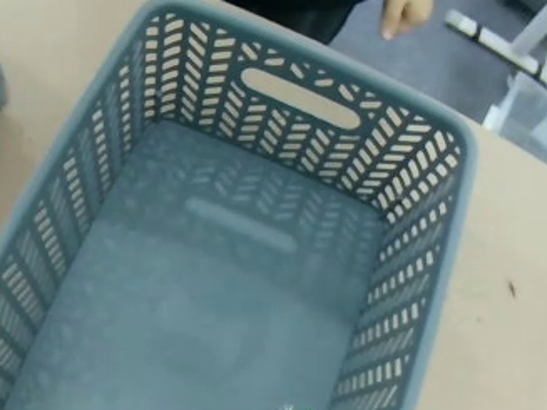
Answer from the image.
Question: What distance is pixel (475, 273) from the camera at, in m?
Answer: 0.459

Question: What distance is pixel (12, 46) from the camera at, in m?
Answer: 0.461

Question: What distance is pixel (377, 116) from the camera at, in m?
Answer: 0.382

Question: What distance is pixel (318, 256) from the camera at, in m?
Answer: 0.431

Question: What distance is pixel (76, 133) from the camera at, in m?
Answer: 0.308

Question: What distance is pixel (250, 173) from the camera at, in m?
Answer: 0.448

